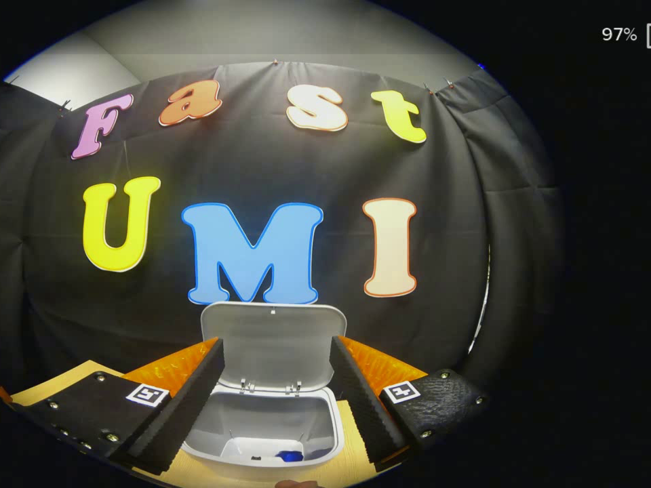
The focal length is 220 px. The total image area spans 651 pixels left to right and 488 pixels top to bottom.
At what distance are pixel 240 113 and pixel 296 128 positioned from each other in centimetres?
17.1

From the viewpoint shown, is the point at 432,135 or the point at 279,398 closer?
the point at 279,398

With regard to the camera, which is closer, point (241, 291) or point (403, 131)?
point (241, 291)

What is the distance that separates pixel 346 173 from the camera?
552mm

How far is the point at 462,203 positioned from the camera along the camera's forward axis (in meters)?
0.621

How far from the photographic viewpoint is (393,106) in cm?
58.8

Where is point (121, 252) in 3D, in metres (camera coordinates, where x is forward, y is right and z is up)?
(0.374, -0.524, -0.022)

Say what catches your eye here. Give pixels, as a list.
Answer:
- garbage bin (263, 434)

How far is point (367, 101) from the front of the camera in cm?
57.2

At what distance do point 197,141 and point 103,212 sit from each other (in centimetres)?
35.8

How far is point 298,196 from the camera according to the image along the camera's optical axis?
52.0 cm

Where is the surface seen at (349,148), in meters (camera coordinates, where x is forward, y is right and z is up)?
(0.554, 0.079, 0.303)

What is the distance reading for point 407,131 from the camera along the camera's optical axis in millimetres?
597

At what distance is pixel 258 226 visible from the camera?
1.616 feet

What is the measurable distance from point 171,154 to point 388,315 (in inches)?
31.42

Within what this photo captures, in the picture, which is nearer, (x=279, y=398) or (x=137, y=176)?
(x=279, y=398)

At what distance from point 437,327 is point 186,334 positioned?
0.776 m

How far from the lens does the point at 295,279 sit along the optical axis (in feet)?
1.724
